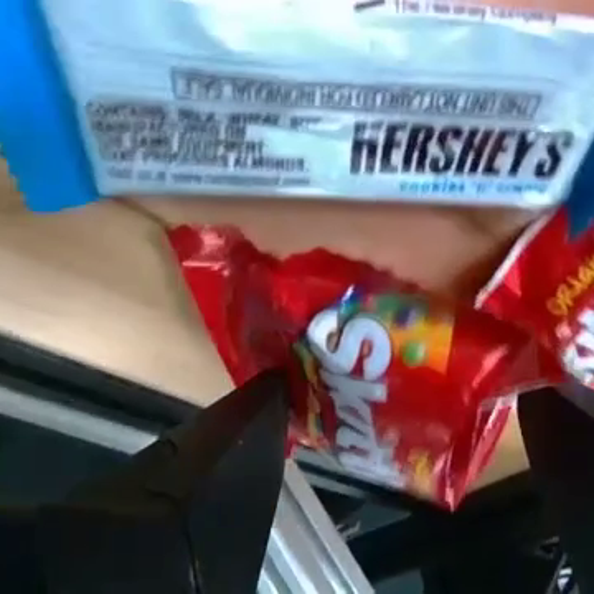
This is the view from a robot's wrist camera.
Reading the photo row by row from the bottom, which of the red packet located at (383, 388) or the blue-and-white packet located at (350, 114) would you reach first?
The red packet.
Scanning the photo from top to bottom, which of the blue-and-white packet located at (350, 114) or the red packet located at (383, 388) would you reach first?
The blue-and-white packet.
